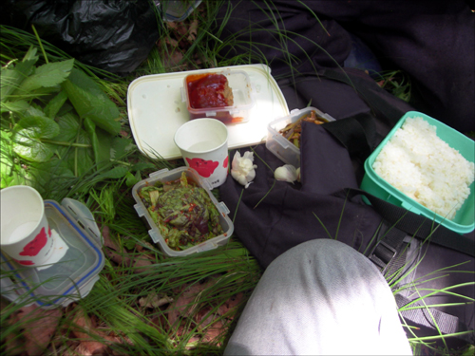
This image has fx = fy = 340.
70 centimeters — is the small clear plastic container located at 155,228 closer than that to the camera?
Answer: yep
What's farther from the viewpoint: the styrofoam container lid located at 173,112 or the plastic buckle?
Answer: the styrofoam container lid
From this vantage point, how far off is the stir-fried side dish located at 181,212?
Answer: 39.5 centimeters
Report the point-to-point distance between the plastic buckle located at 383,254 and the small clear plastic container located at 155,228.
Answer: 25.9 centimeters
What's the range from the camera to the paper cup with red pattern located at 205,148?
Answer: 45.4 centimeters
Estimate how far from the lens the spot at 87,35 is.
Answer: 44.8 centimeters
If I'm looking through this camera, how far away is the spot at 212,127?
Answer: 45.2 centimeters
